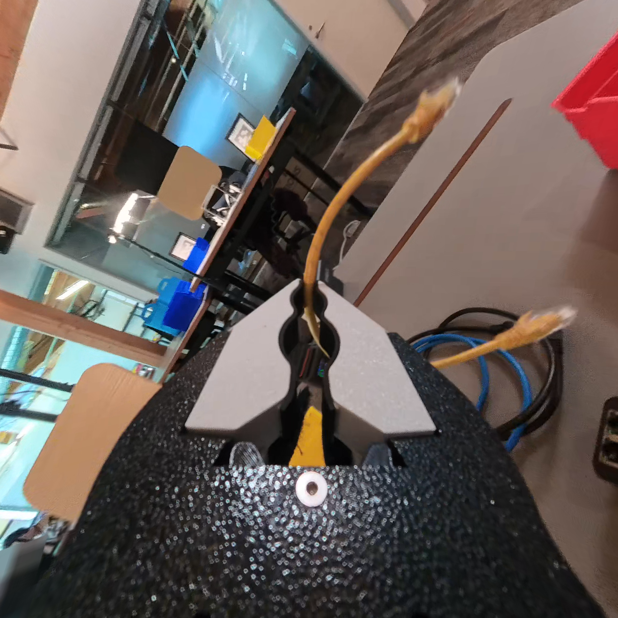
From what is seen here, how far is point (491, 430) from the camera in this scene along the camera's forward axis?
0.211 ft

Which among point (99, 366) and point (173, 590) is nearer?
point (173, 590)

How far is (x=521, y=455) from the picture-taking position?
0.230 metres

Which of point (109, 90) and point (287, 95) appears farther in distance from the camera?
point (287, 95)

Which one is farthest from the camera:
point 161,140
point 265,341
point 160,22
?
point 160,22

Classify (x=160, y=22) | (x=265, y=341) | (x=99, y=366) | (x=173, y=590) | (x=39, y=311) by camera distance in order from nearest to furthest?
(x=173, y=590), (x=265, y=341), (x=99, y=366), (x=39, y=311), (x=160, y=22)

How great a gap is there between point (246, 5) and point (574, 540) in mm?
4407

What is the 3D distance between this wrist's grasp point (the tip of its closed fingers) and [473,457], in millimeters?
112

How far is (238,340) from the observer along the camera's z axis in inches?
3.60

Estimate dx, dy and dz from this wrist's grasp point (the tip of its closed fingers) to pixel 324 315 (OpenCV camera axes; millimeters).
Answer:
(6, 18, -47)

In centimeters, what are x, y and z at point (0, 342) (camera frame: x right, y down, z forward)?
(-413.1, 45.0, 347.2)

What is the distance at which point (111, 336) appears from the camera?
8.348 ft

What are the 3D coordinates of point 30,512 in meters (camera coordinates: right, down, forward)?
(-4.509, 3.290, 4.196)

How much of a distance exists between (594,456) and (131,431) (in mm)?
255

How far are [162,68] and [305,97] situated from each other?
5.377 feet

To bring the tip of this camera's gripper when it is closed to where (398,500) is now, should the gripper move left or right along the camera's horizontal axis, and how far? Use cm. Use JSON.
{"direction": "right", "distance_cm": 1.6}

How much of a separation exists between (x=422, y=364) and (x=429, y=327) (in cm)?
31.2

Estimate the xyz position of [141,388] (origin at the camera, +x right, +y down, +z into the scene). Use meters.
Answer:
(-0.329, 0.155, 0.509)

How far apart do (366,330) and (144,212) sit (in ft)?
5.825

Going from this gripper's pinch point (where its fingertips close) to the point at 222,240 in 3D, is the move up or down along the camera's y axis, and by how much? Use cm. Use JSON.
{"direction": "up", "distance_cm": 39.7}

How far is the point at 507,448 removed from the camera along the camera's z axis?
0.224 metres

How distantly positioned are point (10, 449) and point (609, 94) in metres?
6.698

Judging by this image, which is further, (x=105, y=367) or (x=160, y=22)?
(x=160, y=22)

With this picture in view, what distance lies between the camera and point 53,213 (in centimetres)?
303.4

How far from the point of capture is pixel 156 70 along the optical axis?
9.323 feet

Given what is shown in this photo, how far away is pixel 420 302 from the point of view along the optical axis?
1.310ft

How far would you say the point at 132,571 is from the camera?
0.040 m
